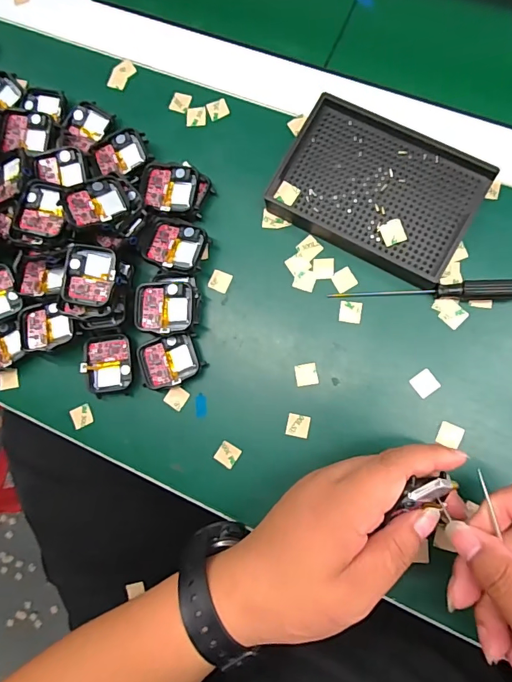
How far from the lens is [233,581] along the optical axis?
23.7 cm

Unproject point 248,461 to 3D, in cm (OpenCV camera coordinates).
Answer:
(-0.5, 8.7, 31.1)

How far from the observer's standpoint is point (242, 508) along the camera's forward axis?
1.004ft

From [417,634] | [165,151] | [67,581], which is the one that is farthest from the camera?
[67,581]

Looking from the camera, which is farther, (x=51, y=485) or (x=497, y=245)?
(x=51, y=485)

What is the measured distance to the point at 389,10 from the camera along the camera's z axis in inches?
13.87

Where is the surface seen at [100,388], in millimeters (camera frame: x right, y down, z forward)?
(-116, 36, 329)

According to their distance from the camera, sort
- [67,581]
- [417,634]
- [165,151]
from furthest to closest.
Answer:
[67,581], [165,151], [417,634]

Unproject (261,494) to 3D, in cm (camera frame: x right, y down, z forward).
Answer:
(0.5, 11.0, 30.5)

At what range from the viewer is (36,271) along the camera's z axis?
33.9 cm

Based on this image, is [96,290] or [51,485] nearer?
[96,290]

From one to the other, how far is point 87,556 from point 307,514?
0.325 m

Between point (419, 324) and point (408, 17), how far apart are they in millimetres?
267

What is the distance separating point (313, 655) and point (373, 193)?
0.311 meters

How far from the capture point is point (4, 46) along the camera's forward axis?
1.301 feet

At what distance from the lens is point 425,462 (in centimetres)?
22.6

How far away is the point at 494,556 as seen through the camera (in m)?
0.208

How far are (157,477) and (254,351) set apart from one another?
117mm

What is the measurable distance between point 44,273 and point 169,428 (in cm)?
15.3

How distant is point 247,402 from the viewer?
31.6cm

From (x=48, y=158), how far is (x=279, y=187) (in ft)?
0.581

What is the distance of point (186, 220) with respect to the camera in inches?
13.09

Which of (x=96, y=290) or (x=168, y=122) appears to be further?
(x=168, y=122)
